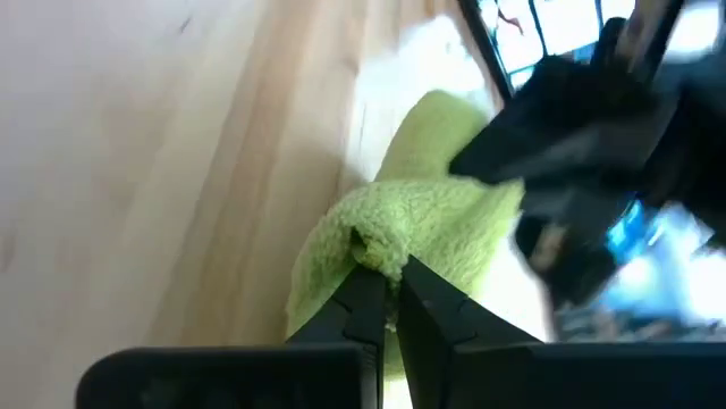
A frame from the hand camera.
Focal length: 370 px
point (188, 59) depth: 12.0 centimetres
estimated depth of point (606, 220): 17.0 centimetres
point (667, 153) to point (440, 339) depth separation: 8.6 centimetres
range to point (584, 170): 15.8 centimetres
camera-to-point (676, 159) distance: 14.9 centimetres
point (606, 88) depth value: 15.9 centimetres
